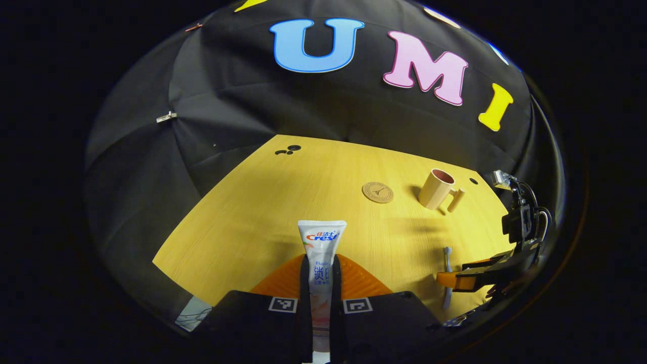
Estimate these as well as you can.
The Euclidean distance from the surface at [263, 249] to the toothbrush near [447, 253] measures 15.2 inches.
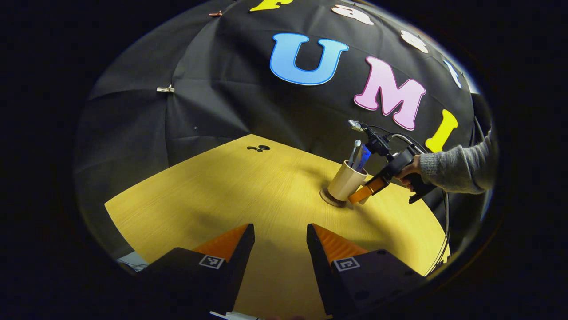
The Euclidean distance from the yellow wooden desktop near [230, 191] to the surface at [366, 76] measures 27.3 inches.
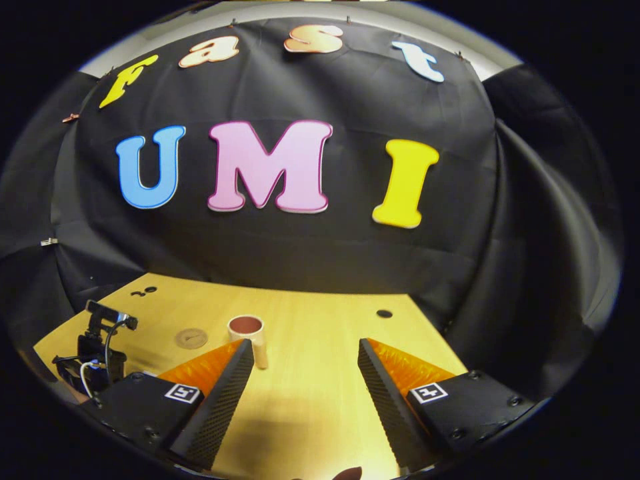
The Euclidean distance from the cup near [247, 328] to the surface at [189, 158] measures 22.7 inches.
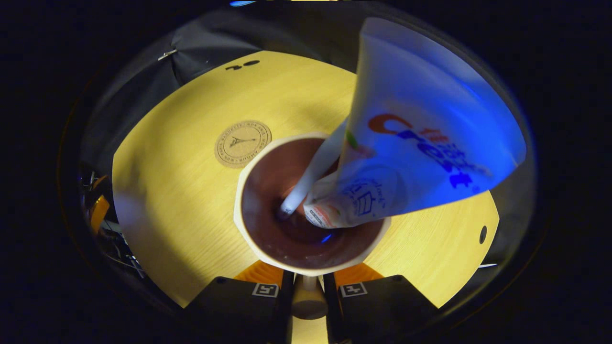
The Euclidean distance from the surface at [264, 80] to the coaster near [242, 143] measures 8.7 inches.
